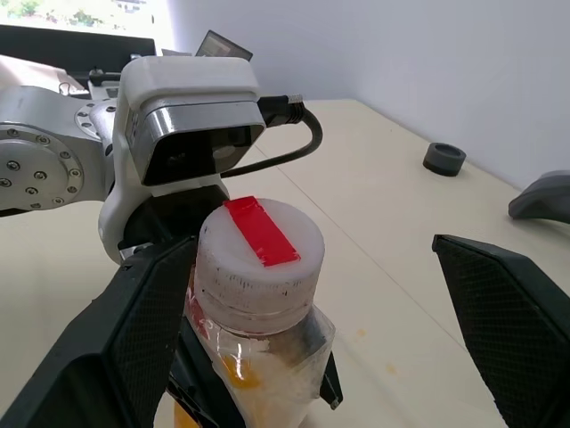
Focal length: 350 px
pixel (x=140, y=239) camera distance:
6.2 in
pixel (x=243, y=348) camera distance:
4.5 in
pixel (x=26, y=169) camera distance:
6.9 in
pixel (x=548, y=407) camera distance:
2.4 in
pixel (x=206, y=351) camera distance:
4.8 in
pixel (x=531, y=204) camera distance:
19.5 in
